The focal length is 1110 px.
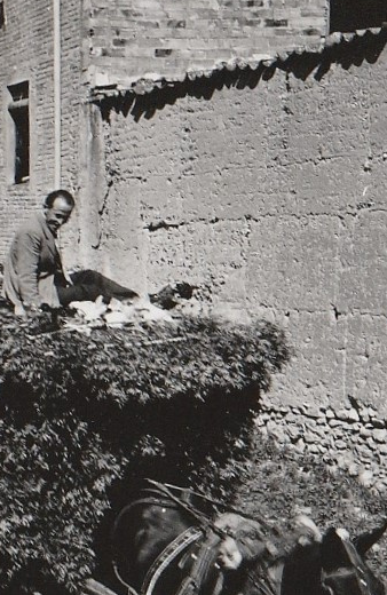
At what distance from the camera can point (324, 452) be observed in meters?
10.2

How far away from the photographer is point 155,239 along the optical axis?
13.0 meters

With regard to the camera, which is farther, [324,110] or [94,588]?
[324,110]

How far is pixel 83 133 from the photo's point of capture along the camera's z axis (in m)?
15.1

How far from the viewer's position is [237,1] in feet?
50.1

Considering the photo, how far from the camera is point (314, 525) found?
17.8ft

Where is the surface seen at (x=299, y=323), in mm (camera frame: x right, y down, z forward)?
(1008, 246, 10561)

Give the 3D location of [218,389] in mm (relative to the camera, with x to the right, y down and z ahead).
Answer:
(145, 542, 6499)

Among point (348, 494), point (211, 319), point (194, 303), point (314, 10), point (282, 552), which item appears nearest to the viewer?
point (282, 552)

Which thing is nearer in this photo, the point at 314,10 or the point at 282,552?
the point at 282,552

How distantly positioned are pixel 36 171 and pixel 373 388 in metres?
8.45

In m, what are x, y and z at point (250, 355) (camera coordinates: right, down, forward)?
(0.34, 0.34, 6.55)

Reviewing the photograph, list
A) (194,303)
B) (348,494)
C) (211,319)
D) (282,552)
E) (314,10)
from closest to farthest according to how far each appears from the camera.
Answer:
1. (282,552)
2. (211,319)
3. (348,494)
4. (194,303)
5. (314,10)

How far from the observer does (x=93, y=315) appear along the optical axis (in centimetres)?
697

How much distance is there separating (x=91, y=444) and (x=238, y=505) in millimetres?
3729

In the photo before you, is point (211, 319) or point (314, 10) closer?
point (211, 319)

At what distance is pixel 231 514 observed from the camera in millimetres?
5736

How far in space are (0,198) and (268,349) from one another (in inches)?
477

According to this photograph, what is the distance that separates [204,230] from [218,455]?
18.0 ft

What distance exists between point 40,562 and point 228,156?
6.24 meters

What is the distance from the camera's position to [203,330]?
6.71m

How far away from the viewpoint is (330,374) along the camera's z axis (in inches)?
401

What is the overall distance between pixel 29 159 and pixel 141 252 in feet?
15.3
